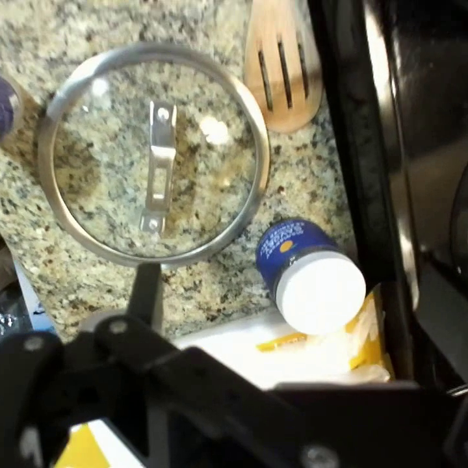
From the viewpoint of this photo, the lid seen at (321, 286) is 0.332 m away.
The estimated width of the lid seen at (321, 286) is 0.061 m.
The slim tan wooden spoon seen at (283, 78) lies at roughly 0.347 m from the camera.
